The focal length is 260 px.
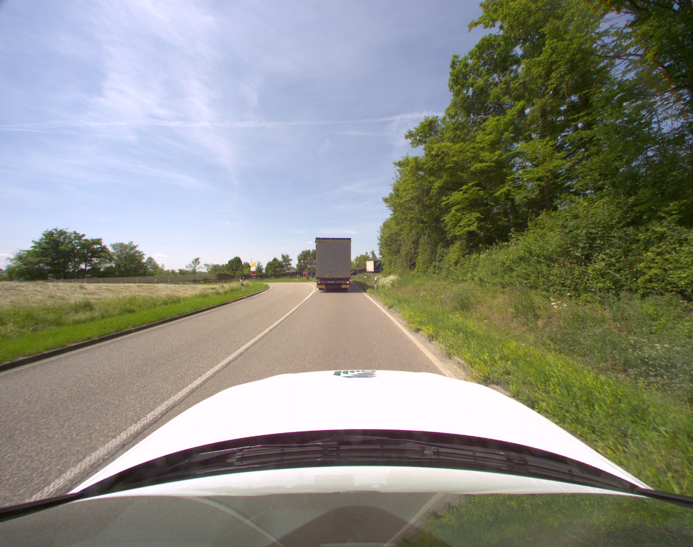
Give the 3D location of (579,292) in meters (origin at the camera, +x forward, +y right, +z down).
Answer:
(6.00, 5.28, 0.46)

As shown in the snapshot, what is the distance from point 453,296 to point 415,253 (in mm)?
14069

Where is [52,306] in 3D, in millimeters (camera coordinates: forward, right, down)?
(8558, -9882, 1124)

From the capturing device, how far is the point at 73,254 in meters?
46.3

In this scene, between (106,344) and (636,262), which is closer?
(636,262)

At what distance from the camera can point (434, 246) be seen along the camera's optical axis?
686 inches

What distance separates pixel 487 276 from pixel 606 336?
6.45m

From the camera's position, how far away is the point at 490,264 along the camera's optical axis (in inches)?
407

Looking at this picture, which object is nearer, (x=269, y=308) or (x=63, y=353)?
(x=63, y=353)

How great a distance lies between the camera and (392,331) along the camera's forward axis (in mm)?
6726

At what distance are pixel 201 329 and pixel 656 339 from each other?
947 centimetres

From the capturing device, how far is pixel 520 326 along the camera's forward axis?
646 cm

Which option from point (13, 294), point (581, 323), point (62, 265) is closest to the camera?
point (581, 323)

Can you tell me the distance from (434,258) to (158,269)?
6274cm

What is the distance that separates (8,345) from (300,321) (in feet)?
19.7

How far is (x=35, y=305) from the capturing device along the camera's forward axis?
779 cm

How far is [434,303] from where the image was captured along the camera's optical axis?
11.2 meters

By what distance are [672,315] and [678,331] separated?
14.2 inches

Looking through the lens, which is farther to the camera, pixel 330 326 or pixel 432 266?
pixel 432 266

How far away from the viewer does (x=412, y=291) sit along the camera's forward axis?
54.1ft

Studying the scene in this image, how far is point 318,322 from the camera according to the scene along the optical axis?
7.85 metres

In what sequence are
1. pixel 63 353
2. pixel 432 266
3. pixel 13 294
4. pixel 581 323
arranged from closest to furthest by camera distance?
pixel 581 323 → pixel 63 353 → pixel 13 294 → pixel 432 266

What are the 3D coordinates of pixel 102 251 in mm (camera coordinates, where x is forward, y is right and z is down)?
(48969, -46926, -3811)
